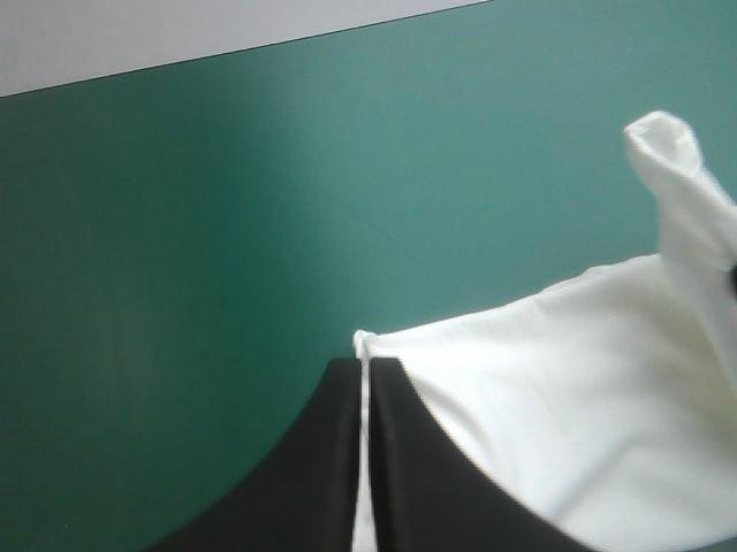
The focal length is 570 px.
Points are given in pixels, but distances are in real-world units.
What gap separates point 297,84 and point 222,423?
0.329 m

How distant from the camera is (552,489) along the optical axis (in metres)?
0.335

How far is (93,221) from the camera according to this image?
0.481 m

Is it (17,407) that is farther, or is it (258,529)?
(17,407)

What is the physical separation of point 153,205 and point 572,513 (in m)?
0.386

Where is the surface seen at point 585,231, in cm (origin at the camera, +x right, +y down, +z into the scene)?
(17.1, -1.2, 44.1)

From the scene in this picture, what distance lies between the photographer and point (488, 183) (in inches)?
18.57

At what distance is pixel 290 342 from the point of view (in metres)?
0.407

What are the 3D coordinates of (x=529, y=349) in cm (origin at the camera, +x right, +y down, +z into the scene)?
(11.1, 6.8, 38.5)

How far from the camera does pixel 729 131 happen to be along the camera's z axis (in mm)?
482

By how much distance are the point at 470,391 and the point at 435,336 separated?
45 mm

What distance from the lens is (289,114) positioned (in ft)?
1.749

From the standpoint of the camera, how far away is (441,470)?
75 millimetres

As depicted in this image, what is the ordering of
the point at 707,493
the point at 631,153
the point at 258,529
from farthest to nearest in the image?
1. the point at 631,153
2. the point at 707,493
3. the point at 258,529

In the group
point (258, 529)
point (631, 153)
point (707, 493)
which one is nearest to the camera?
point (258, 529)

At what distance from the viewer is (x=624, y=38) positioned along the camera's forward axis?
0.549 m

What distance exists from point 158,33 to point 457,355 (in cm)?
46.0

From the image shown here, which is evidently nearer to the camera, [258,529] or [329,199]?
[258,529]

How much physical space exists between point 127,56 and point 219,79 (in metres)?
0.113

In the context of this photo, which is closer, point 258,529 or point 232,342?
point 258,529

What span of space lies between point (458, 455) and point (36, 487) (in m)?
0.385

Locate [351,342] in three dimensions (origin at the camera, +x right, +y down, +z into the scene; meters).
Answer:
(-0.009, 0.067, 0.402)

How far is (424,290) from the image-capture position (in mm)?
420
